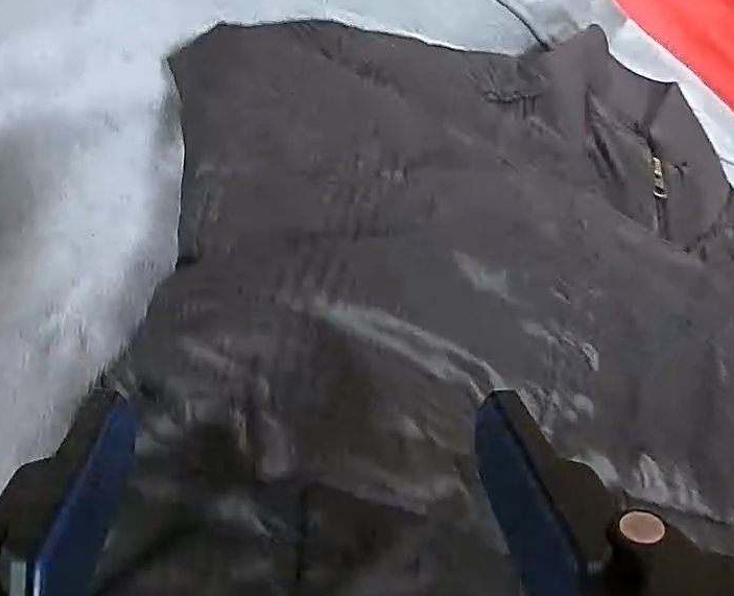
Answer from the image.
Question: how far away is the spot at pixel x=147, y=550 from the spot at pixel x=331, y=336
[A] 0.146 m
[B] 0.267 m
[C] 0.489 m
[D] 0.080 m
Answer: [D]

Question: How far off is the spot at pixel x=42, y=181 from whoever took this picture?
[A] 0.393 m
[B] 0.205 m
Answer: [B]

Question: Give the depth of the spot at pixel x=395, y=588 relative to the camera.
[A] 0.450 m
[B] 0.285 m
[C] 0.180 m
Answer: [C]

